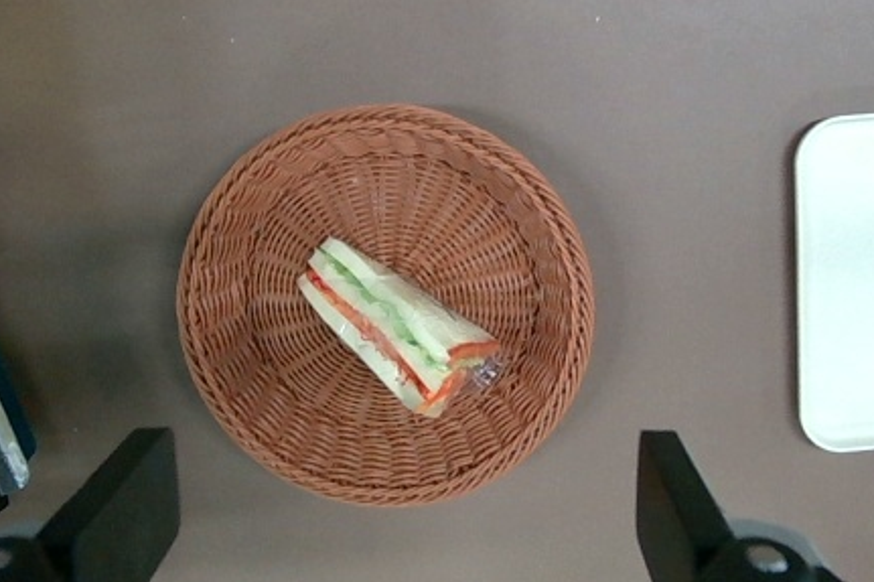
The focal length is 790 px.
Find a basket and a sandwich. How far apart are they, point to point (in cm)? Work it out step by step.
Basket: pixel (236, 361), depth ≈ 58.1 cm
Sandwich: pixel (396, 329), depth ≈ 50.9 cm
Gap across the image ≈ 13.1 cm
Depth gap = 58.1 - 50.9 = 7.2 cm
Total distance = √(gap across the image² + depth gap²) = √(13.1² + 7.2²) = 14.9 cm
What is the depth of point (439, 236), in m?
0.581
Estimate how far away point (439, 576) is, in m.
0.645
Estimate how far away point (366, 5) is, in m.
0.571
